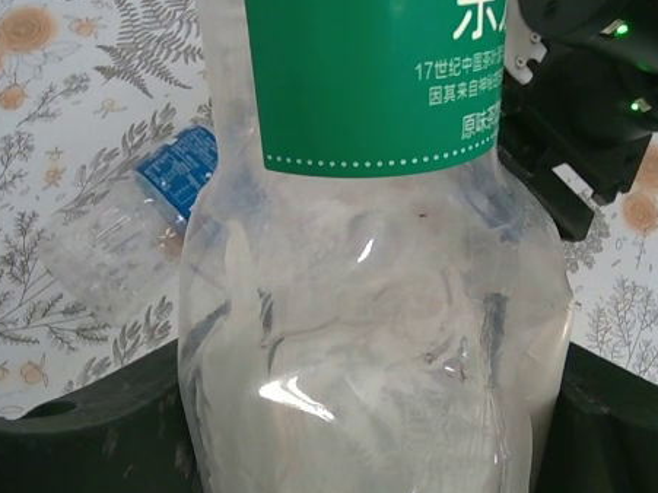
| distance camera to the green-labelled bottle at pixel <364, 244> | 2.9 inches |
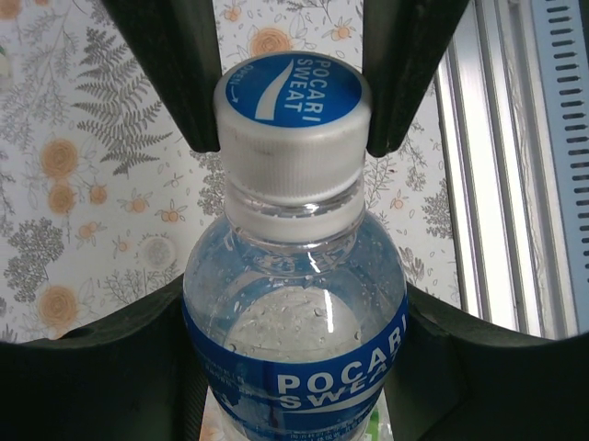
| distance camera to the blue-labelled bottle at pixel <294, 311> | 3.1 inches |
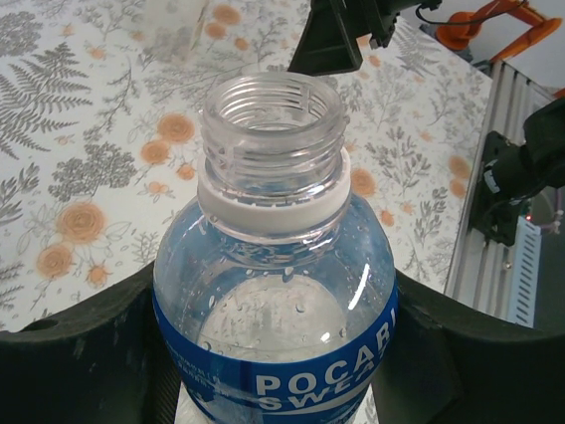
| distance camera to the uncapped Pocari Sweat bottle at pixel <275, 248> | 3.3 inches |
